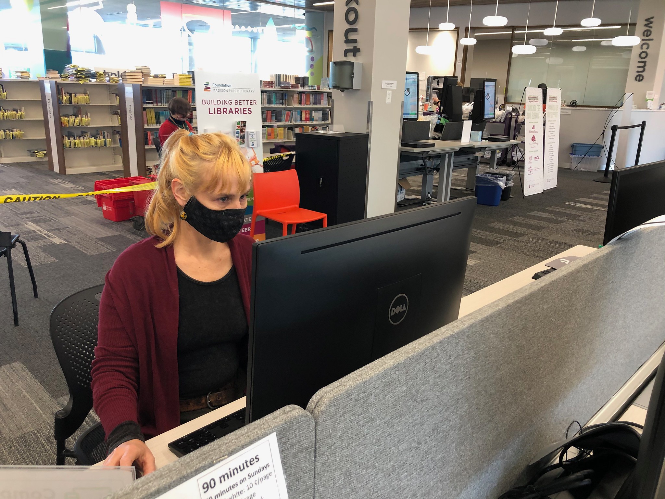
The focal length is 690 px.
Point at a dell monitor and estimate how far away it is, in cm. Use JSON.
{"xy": [350, 297], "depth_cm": 117.1}
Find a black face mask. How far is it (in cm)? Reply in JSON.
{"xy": [213, 220], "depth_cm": 158.7}
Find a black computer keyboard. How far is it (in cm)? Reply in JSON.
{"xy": [207, 434], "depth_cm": 139.5}
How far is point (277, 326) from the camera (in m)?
1.096
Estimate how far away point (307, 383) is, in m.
1.165
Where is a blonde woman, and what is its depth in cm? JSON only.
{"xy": [177, 302], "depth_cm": 156.2}
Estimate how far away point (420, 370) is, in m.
1.019
